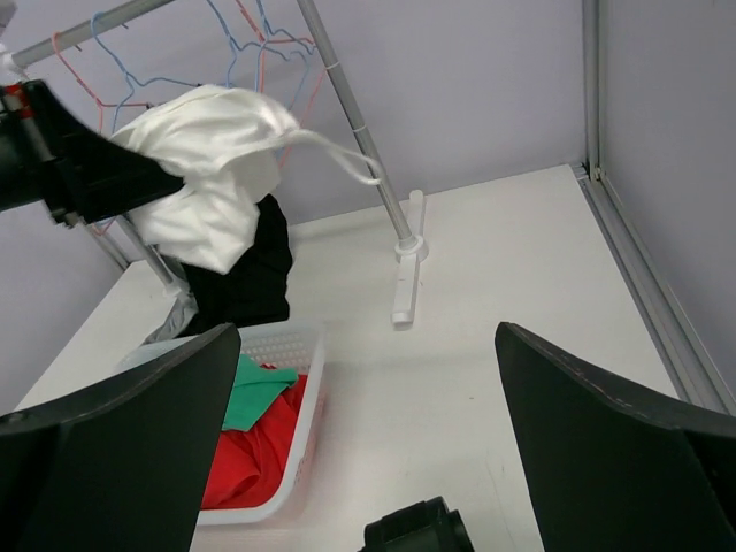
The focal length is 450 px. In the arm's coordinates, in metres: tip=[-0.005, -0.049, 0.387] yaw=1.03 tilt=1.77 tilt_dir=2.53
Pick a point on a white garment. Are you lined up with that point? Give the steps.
White garment: at (215, 137)
Going straight down, the gripper lands: below the picture
Error right in the picture: about -0.121 m
Error up in the picture: about 0.241 m
Picture right, in the arm's axes = (cos(yaw), sin(yaw)) = (cos(1.03), sin(1.03)) = (0.515, 0.857)
Picture up, in the arm's axes = (-sin(yaw), cos(yaw)) = (-0.857, 0.515)
Move = error right * picture right + error up * picture up = -0.121 * (0.515, 0.857) + 0.241 * (-0.857, 0.515) = (-0.269, 0.020) m
New position = tip + move = (-0.005, -0.049) + (-0.269, 0.020) = (-0.274, -0.029) m
Length of the move = sqrt((-0.269)^2 + 0.020^2) = 0.270 m
Lined up (within 0.02 m)? 0.270 >= 0.02, so no
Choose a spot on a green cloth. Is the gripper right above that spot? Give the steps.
Green cloth: at (259, 385)
Going straight down, the gripper lands: below the picture
Error right in the picture: about -0.232 m
Error up in the picture: about 0.242 m
Picture right, in the arm's axes = (cos(yaw), sin(yaw)) = (cos(1.03), sin(1.03)) = (0.515, 0.857)
Picture up, in the arm's axes = (-sin(yaw), cos(yaw)) = (-0.857, 0.515)
Move = error right * picture right + error up * picture up = -0.232 * (0.515, 0.857) + 0.242 * (-0.857, 0.515) = (-0.327, -0.074) m
New position = tip + move = (-0.005, -0.049) + (-0.327, -0.074) = (-0.332, -0.123) m
Length of the move = sqrt((-0.327)^2 + (-0.074)^2) = 0.335 m
Lined up (within 0.02 m)? 0.335 >= 0.02, so no
